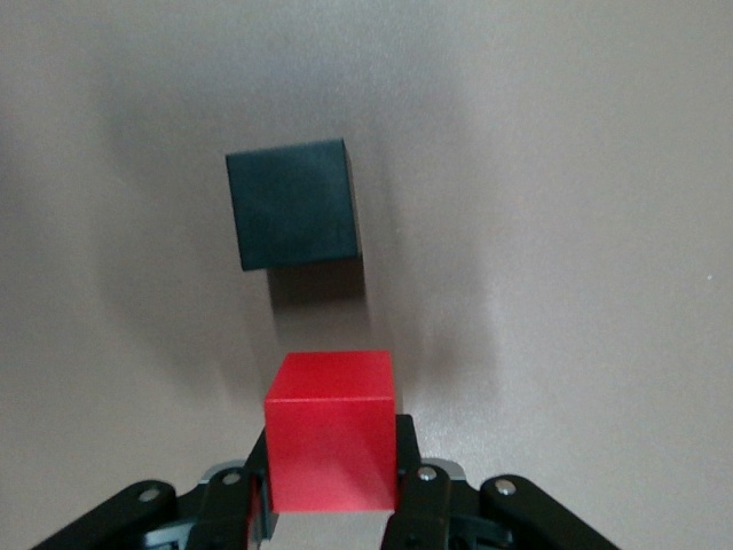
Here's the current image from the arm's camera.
[INFO] the bright red matte cube measured width: 36 mm
[INFO] the bright red matte cube observed depth: 123 mm
